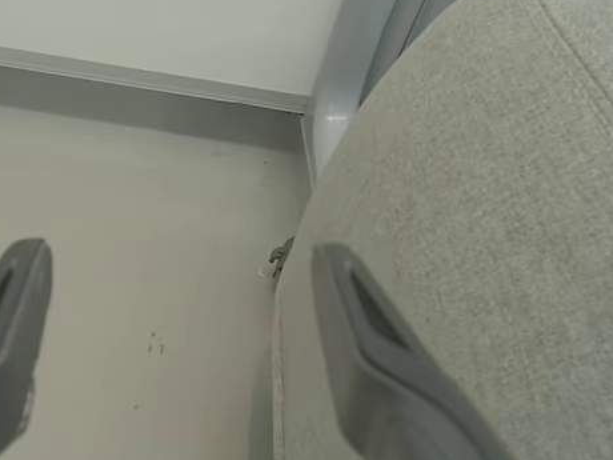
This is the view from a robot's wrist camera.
Query: i need the depth for point (352,127)
Report lengths in m.
Result: around 0.339 metres
Query: i need the depth for point (592,210)
Report lengths in m.
Result: around 0.183 metres
Query: i need the depth for point (588,126)
Report lengths in m.
Result: around 0.201 metres
Query: i need the depth for point (193,306)
Report lengths in m.
Result: around 0.501 metres
Query: i need the depth for point (199,280)
Report lengths in m.
Result: around 0.519 metres
Query: i need the depth for point (385,210)
Report lengths in m.
Result: around 0.251 metres
Query: What is the Euclidean distance between point (385,210) and point (193,306), in m?
Result: around 0.282 metres
